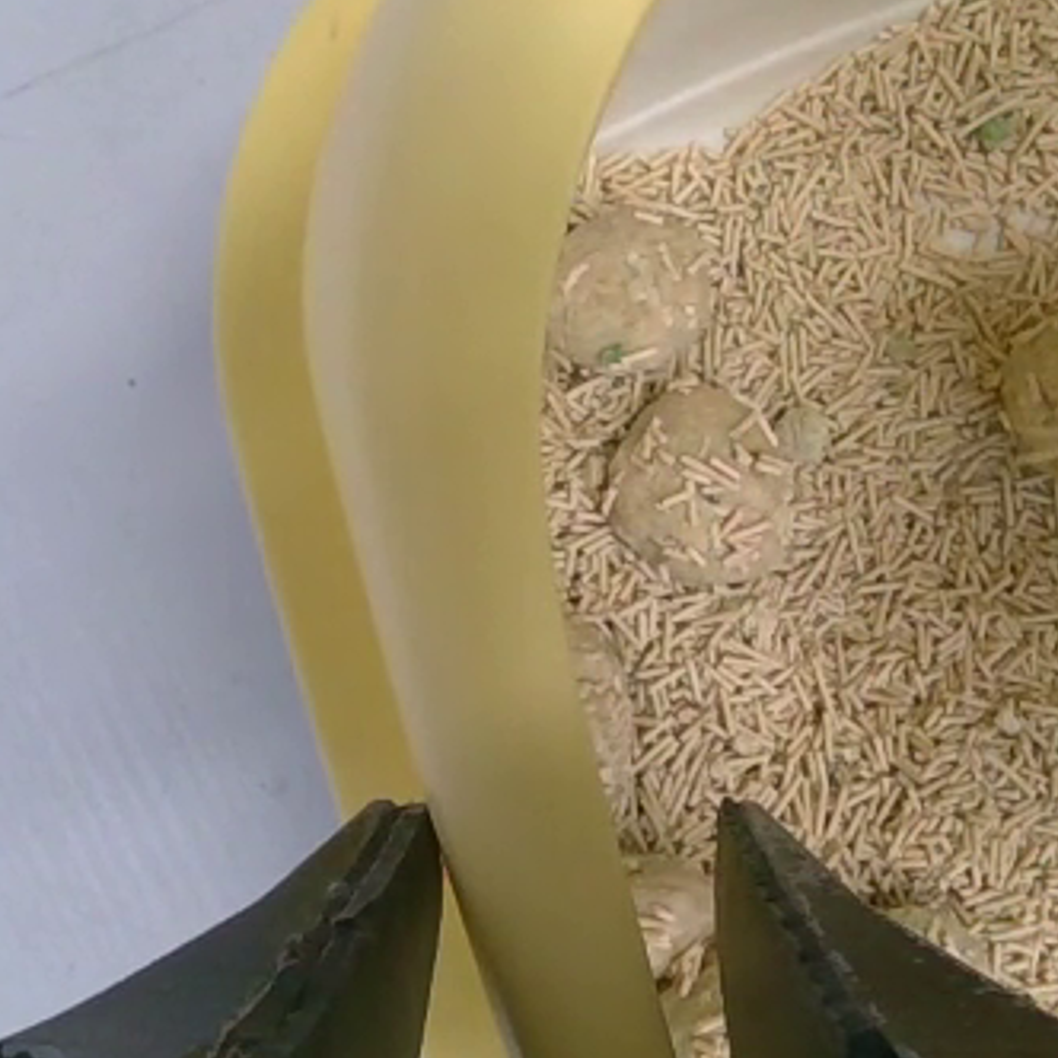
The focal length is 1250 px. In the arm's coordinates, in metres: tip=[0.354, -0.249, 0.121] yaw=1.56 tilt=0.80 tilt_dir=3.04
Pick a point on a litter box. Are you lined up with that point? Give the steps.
Litter box: at (495, 33)
Going straight down, the gripper lands at: (572, 826)
Offset right in the image ≈ -0.009 m
Offset up in the image ≈ 0.076 m
Image right, in the arm's axes = (cos(yaw), sin(yaw)) = (cos(1.56), sin(1.56)) = (0.011, 1.000)
Image up, in the arm's axes = (-sin(yaw), cos(yaw)) = (-1.000, 0.011)
Move = offset right * image right + offset up * image up = -0.009 * (0.011, 1.000) + 0.076 * (-1.000, 0.011) = (-0.076, -0.008) m
New position = tip + move = (0.354, -0.249) + (-0.076, -0.008) = (0.278, -0.257) m
Length of the move = sqrt((-0.076)^2 + (-0.008)^2) = 0.076 m
Lined up (within 0.02 m)? 0.076 >= 0.02, so no
